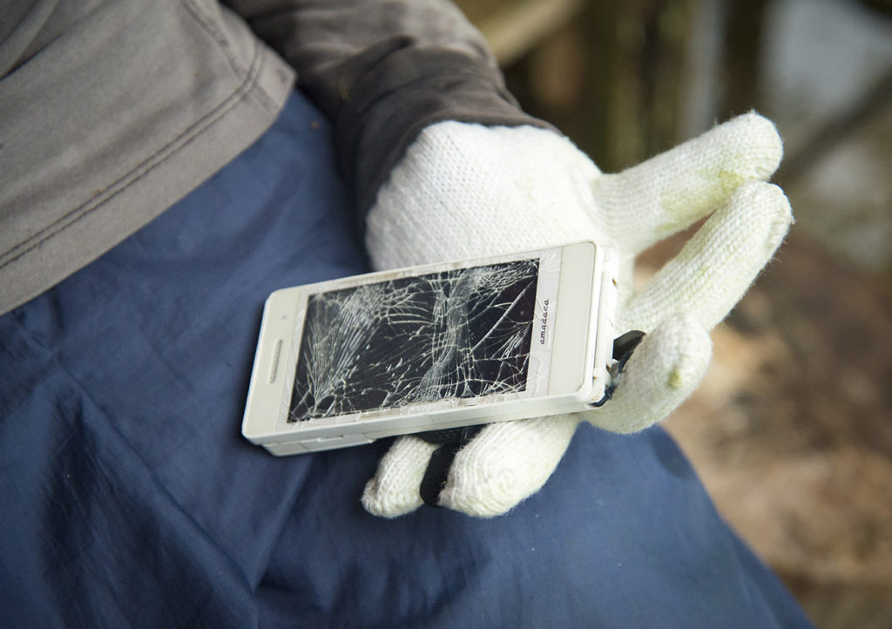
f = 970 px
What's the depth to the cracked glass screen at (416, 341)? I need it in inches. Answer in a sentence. The cracked glass screen at (416, 341) has a depth from the camera of 12.2 inches.
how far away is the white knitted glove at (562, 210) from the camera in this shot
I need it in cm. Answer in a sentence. The white knitted glove at (562, 210) is at a depth of 31.7 centimeters.
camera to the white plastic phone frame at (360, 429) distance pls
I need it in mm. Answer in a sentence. The distance from the camera to the white plastic phone frame at (360, 429) is 304 millimeters.
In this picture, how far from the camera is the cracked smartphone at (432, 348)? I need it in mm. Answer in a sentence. Looking through the camera, the cracked smartphone at (432, 348) is about 305 millimeters away.
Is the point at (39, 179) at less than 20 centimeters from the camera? Nope.
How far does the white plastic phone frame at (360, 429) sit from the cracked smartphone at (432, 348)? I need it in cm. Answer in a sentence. The actual distance between the cracked smartphone at (432, 348) and the white plastic phone frame at (360, 429) is close to 3.4 centimeters.
